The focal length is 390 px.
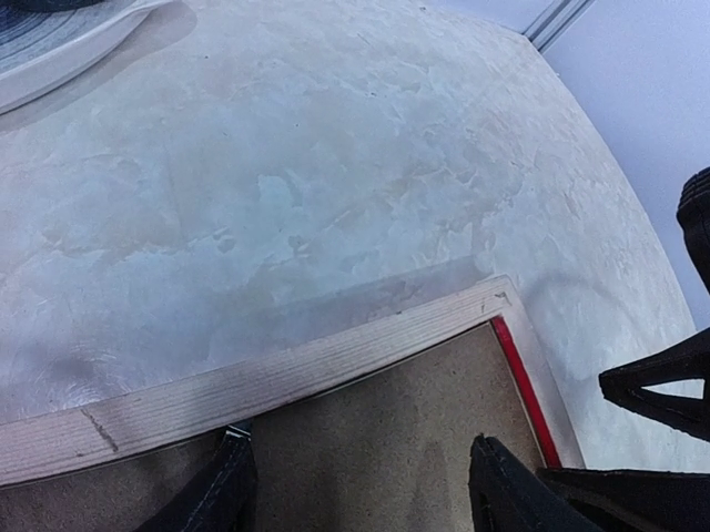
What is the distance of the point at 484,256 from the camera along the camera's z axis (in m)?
0.188

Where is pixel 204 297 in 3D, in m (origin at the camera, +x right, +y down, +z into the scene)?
(-0.050, 0.010, 0.123)

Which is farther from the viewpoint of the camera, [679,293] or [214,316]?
[679,293]

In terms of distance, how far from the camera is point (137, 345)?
0.107 m

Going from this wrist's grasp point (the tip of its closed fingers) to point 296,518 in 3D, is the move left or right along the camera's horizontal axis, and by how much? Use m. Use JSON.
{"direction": "left", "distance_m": 0.018}

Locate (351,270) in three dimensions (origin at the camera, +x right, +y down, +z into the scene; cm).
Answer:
(-0.2, 0.2, 15.1)

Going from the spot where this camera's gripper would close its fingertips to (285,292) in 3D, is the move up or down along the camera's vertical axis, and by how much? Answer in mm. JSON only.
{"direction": "up", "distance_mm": 42}

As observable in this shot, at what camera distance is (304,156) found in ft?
0.542

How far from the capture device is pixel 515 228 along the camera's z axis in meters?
0.210

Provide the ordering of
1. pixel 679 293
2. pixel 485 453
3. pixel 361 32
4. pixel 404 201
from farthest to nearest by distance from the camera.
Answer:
pixel 679 293 → pixel 361 32 → pixel 404 201 → pixel 485 453

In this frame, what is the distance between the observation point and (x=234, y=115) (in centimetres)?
15.8

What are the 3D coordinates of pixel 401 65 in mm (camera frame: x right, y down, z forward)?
(29, -131, 232)

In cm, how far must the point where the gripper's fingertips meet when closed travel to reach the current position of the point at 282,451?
2.4

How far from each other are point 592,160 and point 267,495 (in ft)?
1.237

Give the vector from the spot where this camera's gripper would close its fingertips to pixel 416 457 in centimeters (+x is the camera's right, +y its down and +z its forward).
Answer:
(1.9, 1.2, 2.4)

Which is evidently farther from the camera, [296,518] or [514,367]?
[514,367]

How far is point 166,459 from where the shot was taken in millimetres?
88

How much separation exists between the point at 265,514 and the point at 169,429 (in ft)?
0.120

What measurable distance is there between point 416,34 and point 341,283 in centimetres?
22.5

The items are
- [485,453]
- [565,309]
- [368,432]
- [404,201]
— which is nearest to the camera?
[485,453]

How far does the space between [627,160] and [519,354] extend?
433mm

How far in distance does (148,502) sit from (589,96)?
0.605m

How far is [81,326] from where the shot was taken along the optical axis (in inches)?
3.95

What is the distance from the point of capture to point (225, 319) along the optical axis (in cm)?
12.3

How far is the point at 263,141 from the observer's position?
159 mm

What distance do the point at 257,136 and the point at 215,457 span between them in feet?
0.419

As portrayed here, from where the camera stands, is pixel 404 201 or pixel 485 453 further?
pixel 404 201
